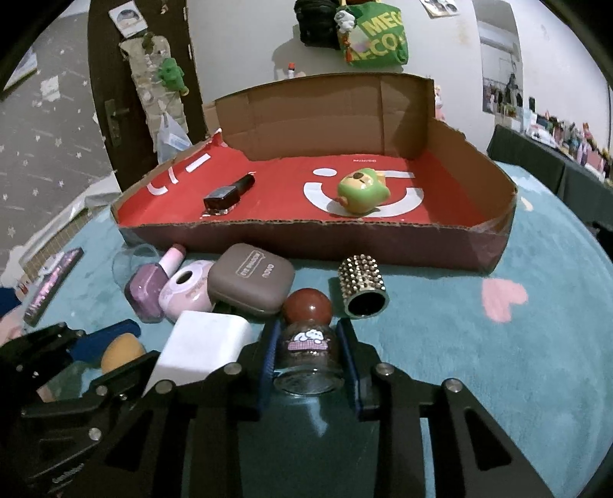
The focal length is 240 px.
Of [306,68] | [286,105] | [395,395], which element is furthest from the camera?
[306,68]

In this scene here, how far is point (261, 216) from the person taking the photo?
0.736 ft

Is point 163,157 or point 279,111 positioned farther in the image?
point 163,157

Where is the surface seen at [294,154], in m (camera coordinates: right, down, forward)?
(-0.021, -0.189, 0.365)

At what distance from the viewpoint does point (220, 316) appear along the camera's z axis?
0.374 ft

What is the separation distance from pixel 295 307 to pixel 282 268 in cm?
3.5

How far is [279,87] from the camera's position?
288 mm

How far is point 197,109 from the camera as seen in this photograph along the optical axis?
3.886ft

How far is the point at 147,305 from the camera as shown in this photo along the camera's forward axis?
13.4 centimetres

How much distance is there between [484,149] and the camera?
960 mm

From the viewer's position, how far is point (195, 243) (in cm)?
18.2

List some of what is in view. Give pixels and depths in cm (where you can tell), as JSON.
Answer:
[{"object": "low cardboard box", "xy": [306, 237], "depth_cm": 14.7}, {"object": "studded gold cylinder", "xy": [362, 287], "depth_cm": 11.9}, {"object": "black nail polish bottle", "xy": [228, 193], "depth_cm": 23.6}, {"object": "green figurine", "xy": [360, 191], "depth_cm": 18.6}, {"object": "small glass bottle", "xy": [308, 344]}, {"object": "brown case", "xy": [251, 283], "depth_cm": 12.6}]

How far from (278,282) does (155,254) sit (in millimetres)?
158

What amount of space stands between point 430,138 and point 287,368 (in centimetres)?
33.8

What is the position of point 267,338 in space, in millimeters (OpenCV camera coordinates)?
(-18, 32, 99)

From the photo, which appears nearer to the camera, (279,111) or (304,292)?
(304,292)

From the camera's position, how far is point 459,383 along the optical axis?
0.209 ft

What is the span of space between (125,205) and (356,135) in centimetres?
33.4
